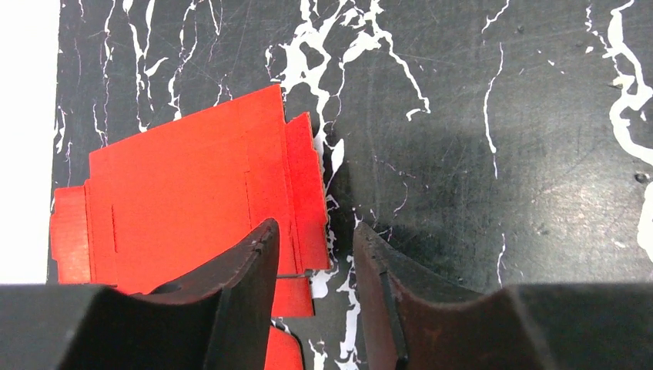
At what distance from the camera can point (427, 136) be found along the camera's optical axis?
0.145m

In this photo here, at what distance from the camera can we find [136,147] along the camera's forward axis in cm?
23.0

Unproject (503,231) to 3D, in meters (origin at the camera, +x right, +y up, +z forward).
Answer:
(0.072, -0.017, 0.131)

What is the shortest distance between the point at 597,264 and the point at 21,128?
404mm

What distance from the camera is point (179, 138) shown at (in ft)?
0.697

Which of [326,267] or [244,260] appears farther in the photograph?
[326,267]

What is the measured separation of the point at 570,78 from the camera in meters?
0.123

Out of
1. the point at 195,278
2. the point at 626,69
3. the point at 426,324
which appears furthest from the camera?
the point at 626,69

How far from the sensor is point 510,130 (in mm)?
131

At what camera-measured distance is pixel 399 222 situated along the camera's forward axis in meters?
0.150

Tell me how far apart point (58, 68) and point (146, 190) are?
15.9 centimetres

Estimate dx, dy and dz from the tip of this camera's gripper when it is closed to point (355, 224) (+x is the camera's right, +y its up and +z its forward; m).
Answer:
(0.019, 0.000, 0.010)

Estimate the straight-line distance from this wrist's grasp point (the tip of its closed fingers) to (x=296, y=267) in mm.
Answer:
32

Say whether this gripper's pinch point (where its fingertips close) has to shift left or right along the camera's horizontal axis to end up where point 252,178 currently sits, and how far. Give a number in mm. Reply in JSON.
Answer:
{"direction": "left", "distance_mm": 36}

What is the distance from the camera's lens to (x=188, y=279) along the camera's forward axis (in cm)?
8.3

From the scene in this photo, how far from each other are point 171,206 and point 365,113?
13.7cm

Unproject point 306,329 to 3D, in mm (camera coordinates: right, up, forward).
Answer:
(-7, -72, 169)

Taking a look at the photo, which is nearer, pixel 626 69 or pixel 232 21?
pixel 626 69

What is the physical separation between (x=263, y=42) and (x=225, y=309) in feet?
0.530

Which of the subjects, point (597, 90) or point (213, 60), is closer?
point (597, 90)

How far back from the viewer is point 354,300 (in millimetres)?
158

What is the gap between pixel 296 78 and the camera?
176mm

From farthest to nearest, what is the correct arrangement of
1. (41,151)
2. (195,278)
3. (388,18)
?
1. (41,151)
2. (388,18)
3. (195,278)

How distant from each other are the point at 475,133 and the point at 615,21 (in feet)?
0.192

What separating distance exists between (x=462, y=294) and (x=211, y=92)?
182 millimetres

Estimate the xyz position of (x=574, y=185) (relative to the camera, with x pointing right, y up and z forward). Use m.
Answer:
(0.094, 0.001, 0.121)

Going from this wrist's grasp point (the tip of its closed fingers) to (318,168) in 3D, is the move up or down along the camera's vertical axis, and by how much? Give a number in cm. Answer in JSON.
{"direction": "up", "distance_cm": 2.7}
